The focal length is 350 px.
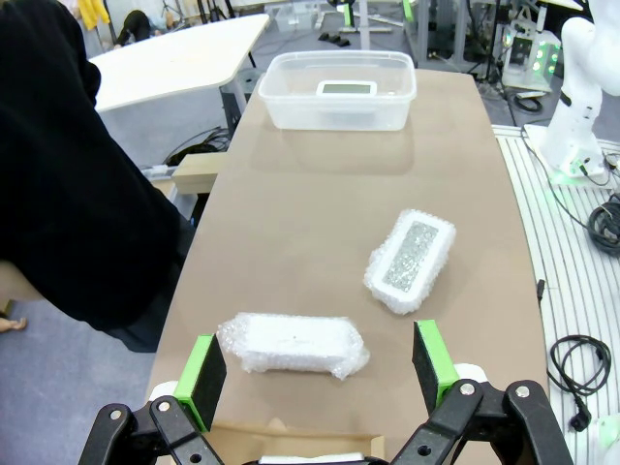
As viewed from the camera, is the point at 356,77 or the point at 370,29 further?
the point at 370,29

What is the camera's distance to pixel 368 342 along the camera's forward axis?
0.482 meters

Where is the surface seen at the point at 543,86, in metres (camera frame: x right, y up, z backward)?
(1.776, 1.164, -2.118)

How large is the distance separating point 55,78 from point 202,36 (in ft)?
3.407

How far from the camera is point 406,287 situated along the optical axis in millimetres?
465

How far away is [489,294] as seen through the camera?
497 millimetres

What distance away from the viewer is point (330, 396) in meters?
0.445

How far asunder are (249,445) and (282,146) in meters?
0.574

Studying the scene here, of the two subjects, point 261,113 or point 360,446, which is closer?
point 360,446

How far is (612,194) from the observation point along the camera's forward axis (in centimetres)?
69.2

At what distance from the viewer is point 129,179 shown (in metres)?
0.598

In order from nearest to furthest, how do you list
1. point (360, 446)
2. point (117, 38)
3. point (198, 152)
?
point (360, 446), point (198, 152), point (117, 38)

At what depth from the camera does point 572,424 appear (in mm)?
447

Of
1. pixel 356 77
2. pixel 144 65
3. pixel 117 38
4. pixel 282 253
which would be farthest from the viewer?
pixel 117 38

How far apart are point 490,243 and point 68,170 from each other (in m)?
0.699

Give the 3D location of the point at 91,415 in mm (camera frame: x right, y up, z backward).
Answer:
(-1046, -836, -1282)

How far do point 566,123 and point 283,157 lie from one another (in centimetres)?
70.1

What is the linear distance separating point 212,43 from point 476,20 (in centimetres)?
211.1

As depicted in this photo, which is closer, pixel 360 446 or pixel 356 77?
pixel 360 446

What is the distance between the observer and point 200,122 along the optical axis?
2.351 metres

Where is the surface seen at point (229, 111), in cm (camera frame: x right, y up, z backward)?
(-45.3, 68.3, -178.8)

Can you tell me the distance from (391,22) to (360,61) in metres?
2.778

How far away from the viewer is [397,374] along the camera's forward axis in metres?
0.451
